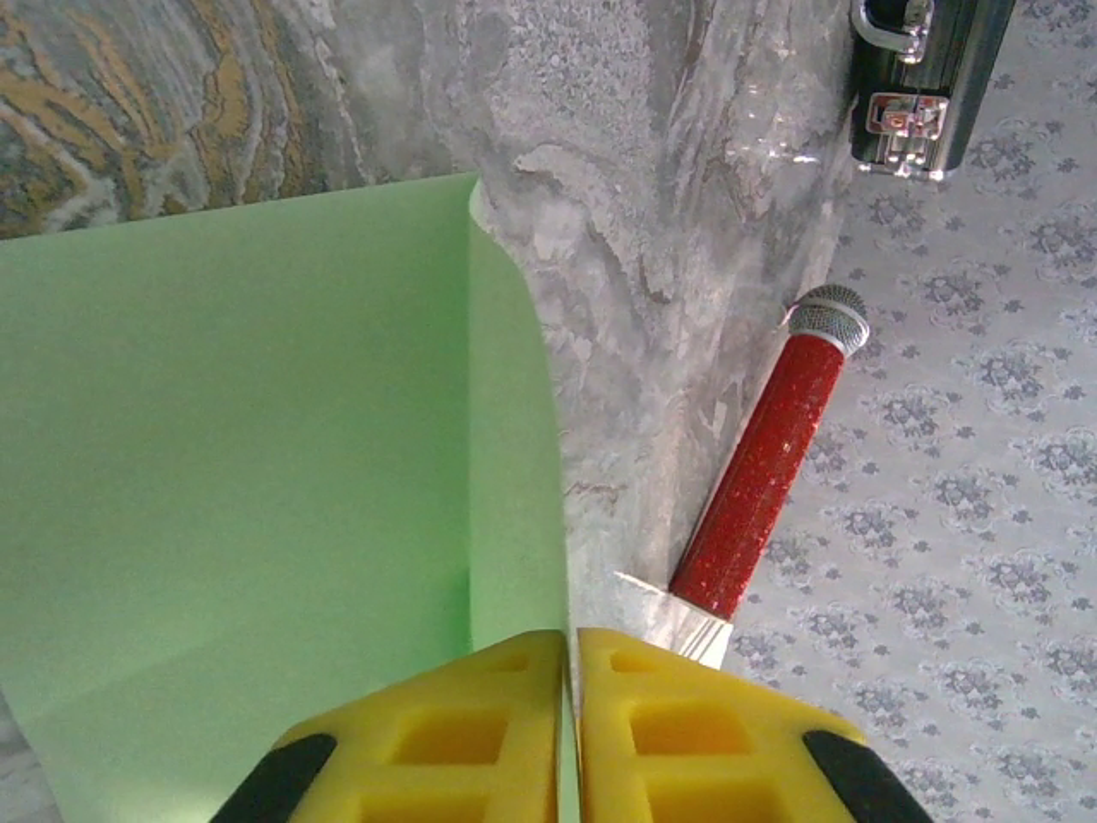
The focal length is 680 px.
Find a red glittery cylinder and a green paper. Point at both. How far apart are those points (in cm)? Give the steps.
Red glittery cylinder: at (713, 573), depth ≈ 39.2 cm
Green paper: at (249, 458), depth ≈ 10.7 cm
Offset across the image ≈ 16.5 cm
Depth offset = 39.2 - 10.7 = 28.5 cm
Straight-line distance = √(offset across the image² + depth offset²) = √(16.5² + 28.5²) = 32.9 cm
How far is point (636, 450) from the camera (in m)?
0.272
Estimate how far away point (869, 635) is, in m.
0.659
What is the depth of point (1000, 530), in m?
0.592
